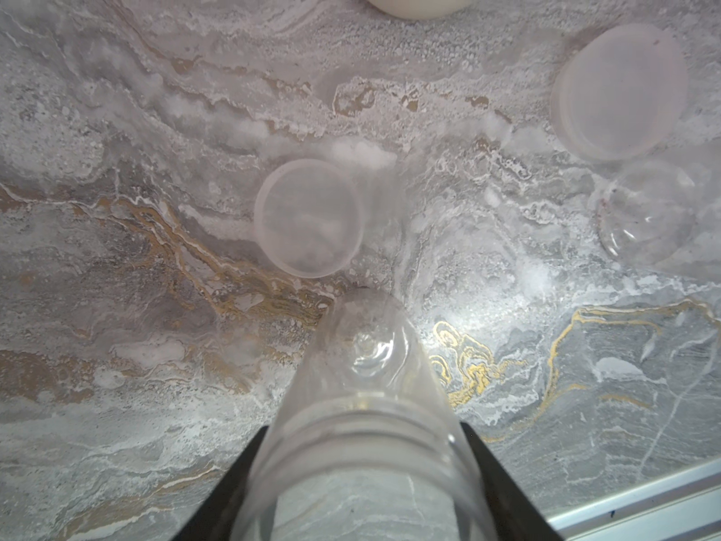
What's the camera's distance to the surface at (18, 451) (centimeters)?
approx. 18.4 cm
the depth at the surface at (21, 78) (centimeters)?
approx. 15.3 cm
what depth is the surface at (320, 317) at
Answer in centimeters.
approx. 17.0 cm
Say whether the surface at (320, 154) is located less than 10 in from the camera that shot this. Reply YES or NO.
YES
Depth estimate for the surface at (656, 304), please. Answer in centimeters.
approx. 16.6 cm
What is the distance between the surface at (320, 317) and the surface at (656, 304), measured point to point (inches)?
approx. 7.4 in
